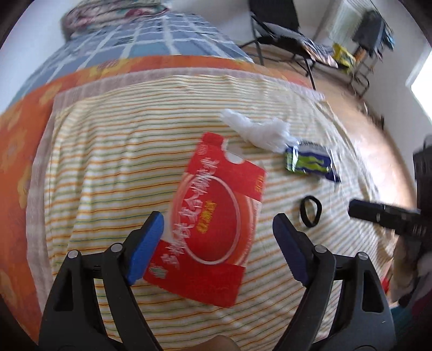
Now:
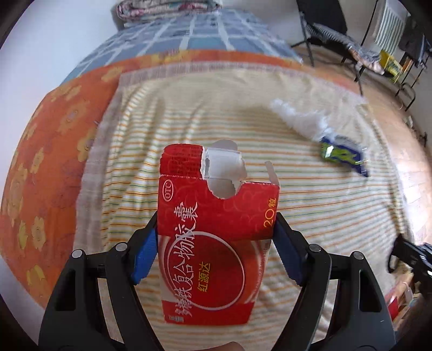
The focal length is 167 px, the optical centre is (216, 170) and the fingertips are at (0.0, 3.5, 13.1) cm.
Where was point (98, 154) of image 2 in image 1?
[35, 200]
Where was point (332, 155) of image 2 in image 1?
[298, 166]
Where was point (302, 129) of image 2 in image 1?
[261, 141]
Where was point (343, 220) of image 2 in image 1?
[320, 235]
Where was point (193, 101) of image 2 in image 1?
[129, 121]
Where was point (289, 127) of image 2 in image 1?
[244, 140]
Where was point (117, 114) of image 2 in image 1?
[49, 147]
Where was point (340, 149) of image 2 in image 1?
[306, 157]
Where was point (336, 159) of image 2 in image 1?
[303, 169]
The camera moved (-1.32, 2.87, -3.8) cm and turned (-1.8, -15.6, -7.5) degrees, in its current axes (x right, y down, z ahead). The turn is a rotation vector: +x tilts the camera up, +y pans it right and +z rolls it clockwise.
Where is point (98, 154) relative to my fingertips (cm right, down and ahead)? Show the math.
In image 1: (35, 200)
Lens distortion: too large to triangulate
Depth by eye ≈ 20.2 cm
Right of the camera ≈ -17.5 cm
Down from the camera ≈ -2.4 cm
From the fingertips = (right, down, depth) - fingertips = (-17.5, -2.4, 20.2) - (0.0, 3.5, 13.1) = (-17.5, -5.9, 7.1) cm
Would the fingertips close on that exact spot? no
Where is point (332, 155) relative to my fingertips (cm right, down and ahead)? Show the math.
In image 1: (298, 166)
Lens distortion: too large to triangulate
Depth by eye ≈ 20.4 cm
Right of the camera ≈ 17.3 cm
Down from the camera ≈ -2.2 cm
From the fingertips = (right, down, depth) - fingertips = (17.3, -2.2, 20.4) - (0.0, 3.5, 13.1) = (17.3, -5.7, 7.3) cm
Would the fingertips close on that exact spot? no
